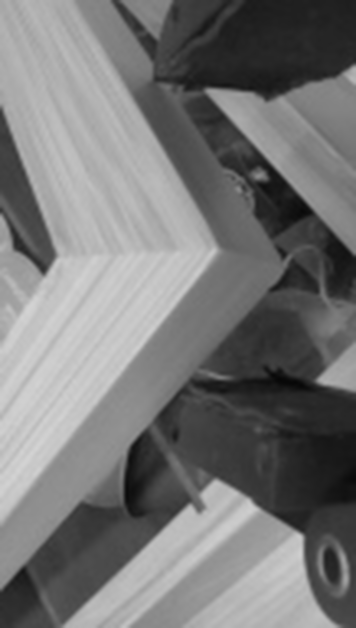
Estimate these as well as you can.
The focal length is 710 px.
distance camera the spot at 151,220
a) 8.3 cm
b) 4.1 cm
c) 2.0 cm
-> a) 8.3 cm
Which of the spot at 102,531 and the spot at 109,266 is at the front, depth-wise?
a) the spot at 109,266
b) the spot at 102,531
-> a) the spot at 109,266
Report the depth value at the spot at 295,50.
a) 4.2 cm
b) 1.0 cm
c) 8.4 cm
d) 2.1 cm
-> c) 8.4 cm
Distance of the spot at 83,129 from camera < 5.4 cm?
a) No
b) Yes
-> a) No
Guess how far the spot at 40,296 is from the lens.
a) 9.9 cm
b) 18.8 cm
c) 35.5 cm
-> a) 9.9 cm
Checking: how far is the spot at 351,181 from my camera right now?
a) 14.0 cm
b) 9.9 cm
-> a) 14.0 cm
